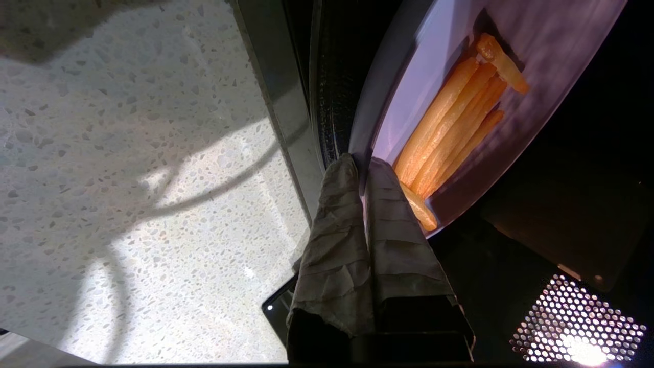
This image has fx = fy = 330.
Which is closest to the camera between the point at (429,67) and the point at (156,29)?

The point at (156,29)

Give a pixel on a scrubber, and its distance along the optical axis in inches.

Not in this picture

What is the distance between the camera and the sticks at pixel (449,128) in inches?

7.3 inches

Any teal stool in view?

Nope

